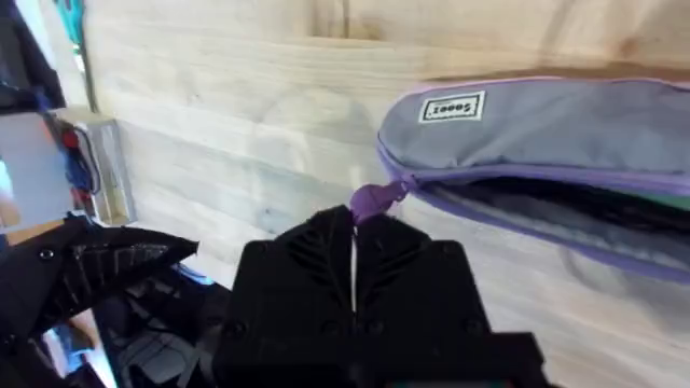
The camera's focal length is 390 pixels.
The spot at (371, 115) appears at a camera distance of 34.3 cm.
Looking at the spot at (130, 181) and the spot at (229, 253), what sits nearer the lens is the spot at (229, 253).
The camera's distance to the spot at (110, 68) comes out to 56.2 cm.
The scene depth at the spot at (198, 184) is 53.4 cm.
